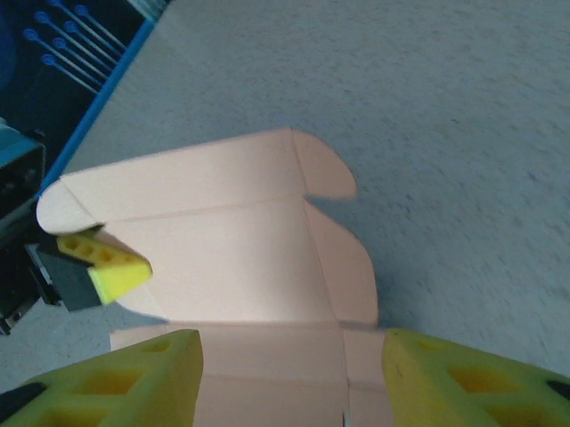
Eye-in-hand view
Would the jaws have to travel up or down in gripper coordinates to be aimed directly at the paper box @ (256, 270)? down
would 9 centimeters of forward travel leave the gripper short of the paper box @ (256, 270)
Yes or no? yes
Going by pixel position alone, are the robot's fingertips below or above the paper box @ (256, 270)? below
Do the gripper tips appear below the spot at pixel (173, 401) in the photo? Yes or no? no
